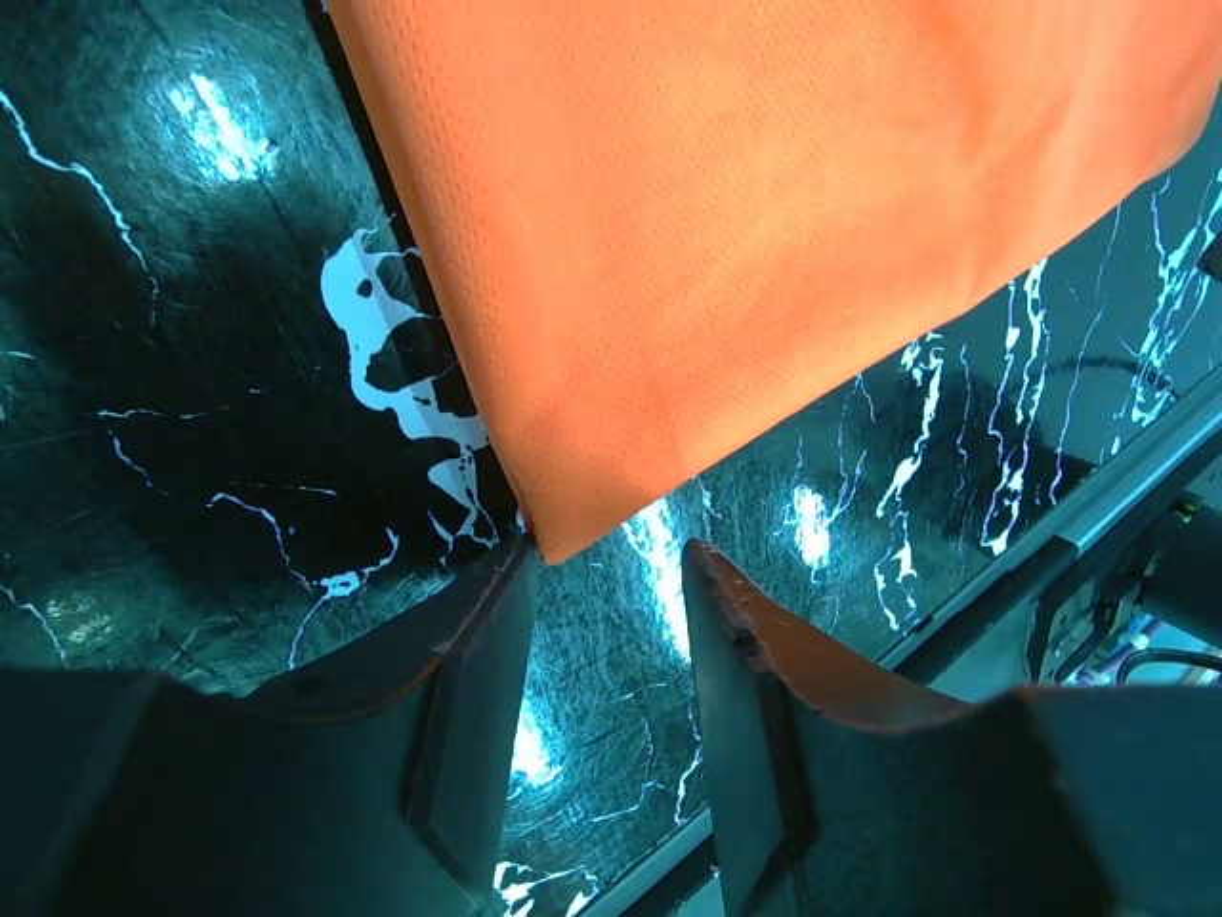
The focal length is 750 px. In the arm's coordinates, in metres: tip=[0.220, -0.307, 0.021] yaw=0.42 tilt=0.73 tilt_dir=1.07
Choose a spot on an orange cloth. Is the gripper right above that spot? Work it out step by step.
Orange cloth: pixel (690, 209)
Where the gripper would land: (569, 534)
Error right in the image ≈ 0.016 m
Error up in the image ≈ 0.066 m
Image right, in the arm's axes = (cos(yaw), sin(yaw)) = (cos(0.42), sin(0.42)) = (0.913, 0.408)
Image up, in the arm's axes = (-sin(yaw), cos(yaw)) = (-0.408, 0.913)
Move = error right * image right + error up * image up = 0.016 * (0.913, 0.408) + 0.066 * (-0.408, 0.913) = (-0.012, 0.067) m
New position = tip + move = (0.220, -0.307) + (-0.012, 0.067) = (0.208, -0.240) m
Length of the move = sqrt((-0.012)^2 + 0.067^2) = 0.068 m
Lined up (within 0.02 m)? 0.068 >= 0.02, so no
